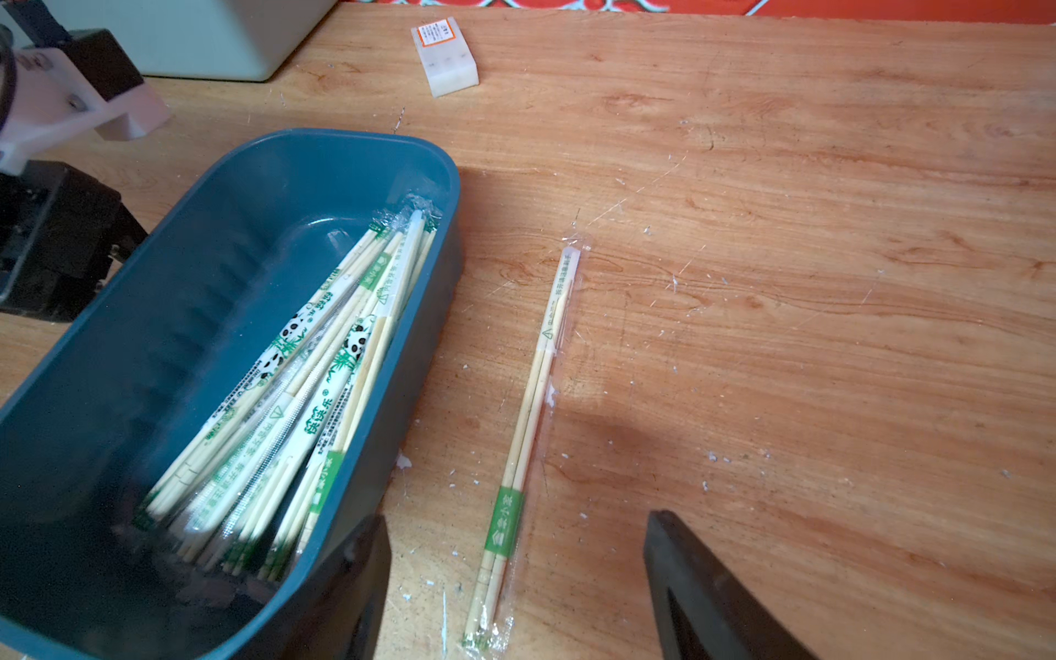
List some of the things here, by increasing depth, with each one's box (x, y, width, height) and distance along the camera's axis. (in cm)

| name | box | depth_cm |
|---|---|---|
| wrapped wooden chopsticks | [463, 246, 118, 404] | 16.3 |
| blue plastic bin | [0, 129, 463, 529] | 19.9 |
| small white plastic block | [412, 17, 67, 80] | 35.4 |
| light gray plastic box | [0, 0, 336, 81] | 36.0 |

